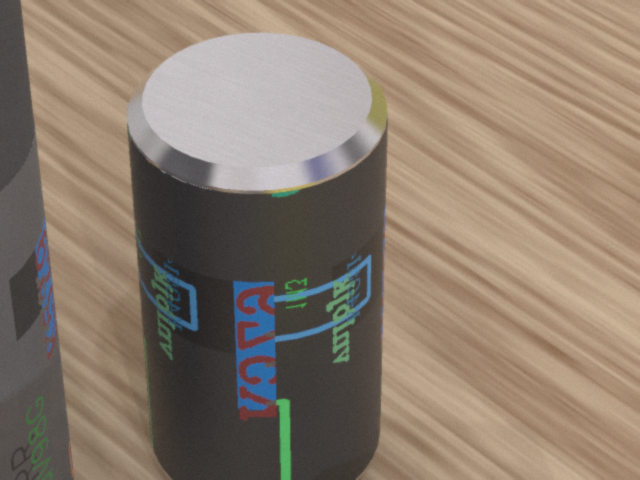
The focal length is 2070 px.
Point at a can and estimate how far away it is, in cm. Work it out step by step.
Position in the image: (261, 258)
Edge pixels: (137, 256), (384, 256)
Apparent size = 384 - 137 = 247 px
Actual size ≈ 6.5 cm
Depth = focal length · actual size / apparent size = 2070 · 6.5 / 247 = 54.5 cm
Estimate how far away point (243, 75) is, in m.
0.529
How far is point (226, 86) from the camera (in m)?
0.525
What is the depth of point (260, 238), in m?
0.508
